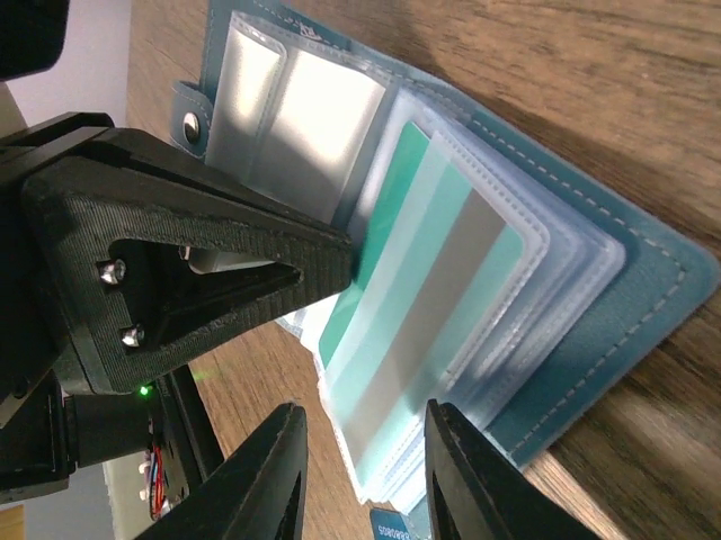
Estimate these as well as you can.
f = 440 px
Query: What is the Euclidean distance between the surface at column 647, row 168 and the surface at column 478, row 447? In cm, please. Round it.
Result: It's about 6cm.
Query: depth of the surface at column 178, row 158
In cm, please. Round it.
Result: It's about 13cm away.
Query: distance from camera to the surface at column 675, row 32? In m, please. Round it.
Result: 0.07m.
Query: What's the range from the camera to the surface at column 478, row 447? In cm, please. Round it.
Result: Somewhere near 7cm.
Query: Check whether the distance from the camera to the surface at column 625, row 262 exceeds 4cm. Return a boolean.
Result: True
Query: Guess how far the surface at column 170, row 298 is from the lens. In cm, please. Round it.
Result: 14cm or so.
